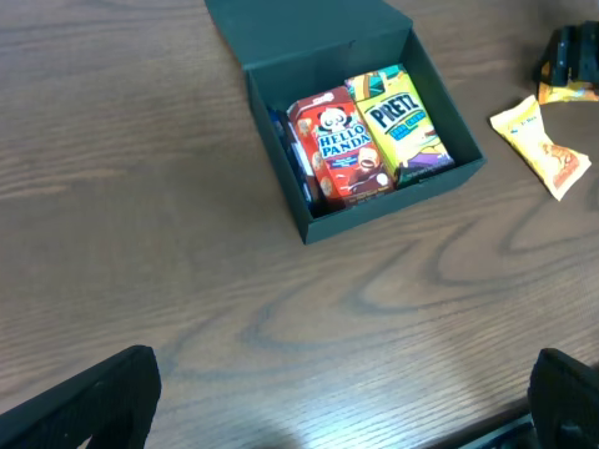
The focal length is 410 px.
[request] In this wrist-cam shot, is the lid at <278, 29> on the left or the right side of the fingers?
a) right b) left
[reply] b)
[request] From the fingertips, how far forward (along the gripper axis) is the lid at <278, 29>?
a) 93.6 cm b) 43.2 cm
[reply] b)
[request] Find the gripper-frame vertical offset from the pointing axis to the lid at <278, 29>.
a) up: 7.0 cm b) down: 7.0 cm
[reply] a)
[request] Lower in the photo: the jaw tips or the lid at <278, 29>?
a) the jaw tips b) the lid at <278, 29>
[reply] a)
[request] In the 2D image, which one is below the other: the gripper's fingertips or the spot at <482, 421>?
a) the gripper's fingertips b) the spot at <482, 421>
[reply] b)
